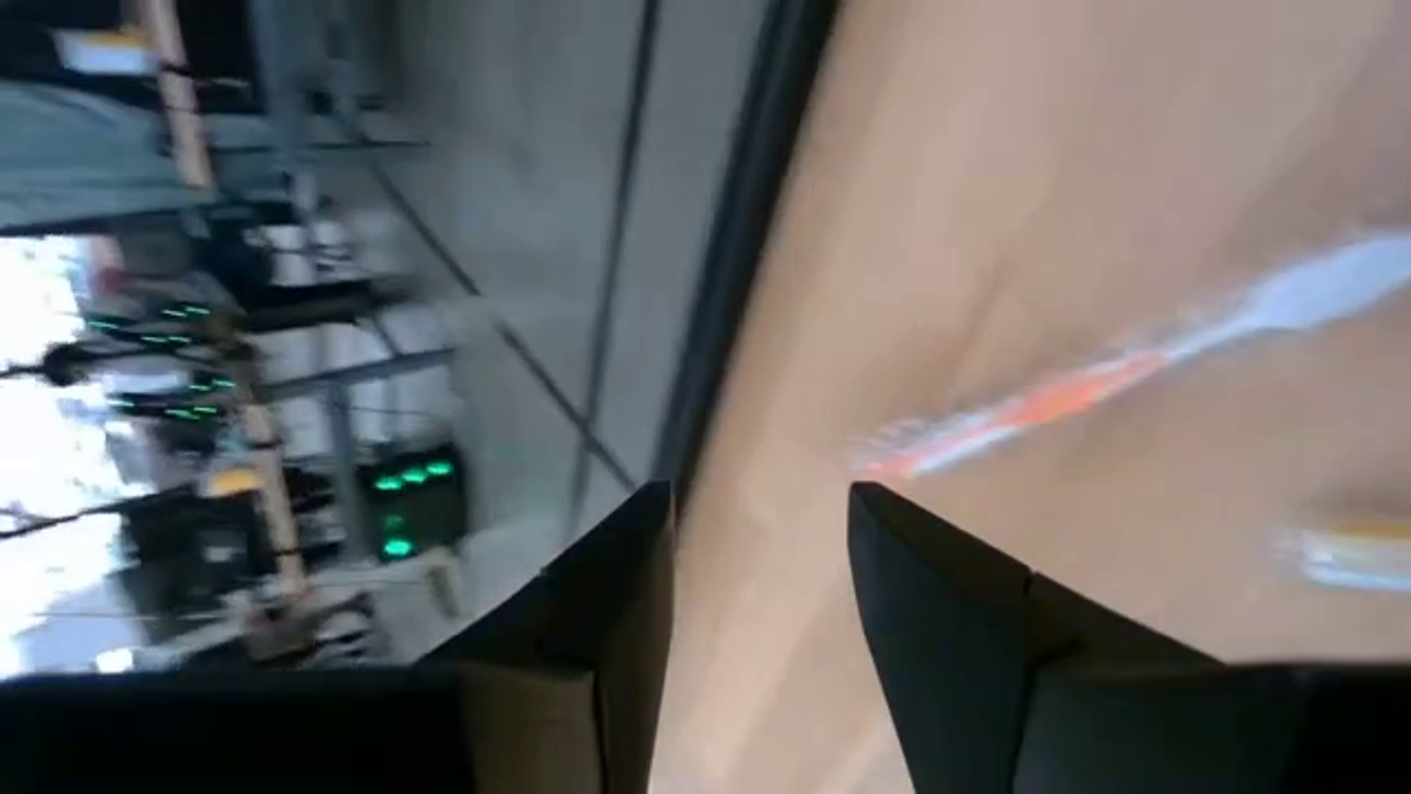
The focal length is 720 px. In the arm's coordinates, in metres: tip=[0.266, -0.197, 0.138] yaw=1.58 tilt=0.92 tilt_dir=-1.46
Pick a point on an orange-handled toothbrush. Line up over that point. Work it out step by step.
Orange-handled toothbrush: pixel (1103, 387)
Where the gripper would land: (1180, 319)
Gap right in the image: about -0.014 m
Gap up in the image: about -0.025 m
Image right, in the arm's axes = (cos(yaw), sin(yaw)) = (cos(1.58), sin(1.58)) = (-0.009, 1.000)
Image up, in the arm's axes = (-sin(yaw), cos(yaw)) = (-1.000, -0.009)
Move = gap right * image right + gap up * image up = -0.014 * (-0.009, 1.000) + (-0.025) * (-1.000, -0.009) = (0.025, -0.014) m
New position = tip + move = (0.266, -0.197) + (0.025, -0.014) = (0.291, -0.211) m
Distance to move = sqrt(0.025^2 + (-0.014)^2) = 0.029 m
Lined up before moving (within 0.02 m)? 0.029 >= 0.02, so no
